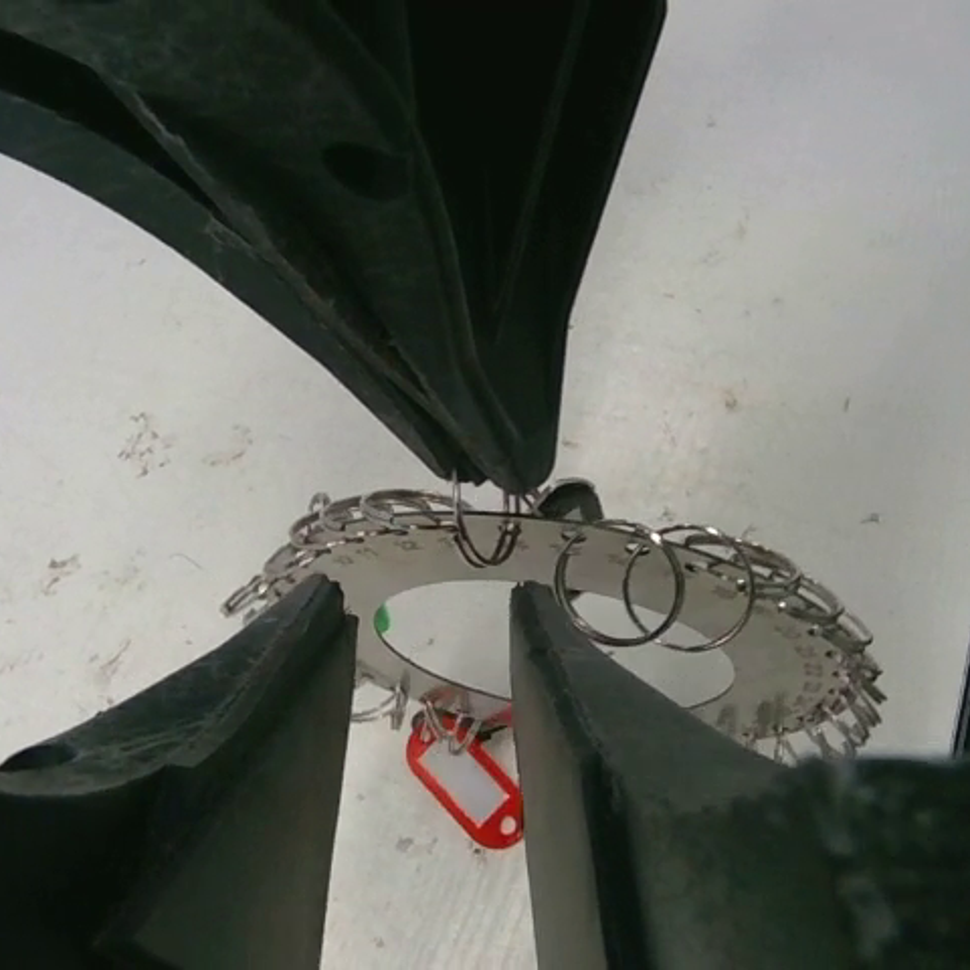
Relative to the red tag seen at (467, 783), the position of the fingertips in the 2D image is higher.
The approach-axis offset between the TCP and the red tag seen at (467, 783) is 3.2 centimeters.
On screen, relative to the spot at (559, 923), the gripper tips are higher.
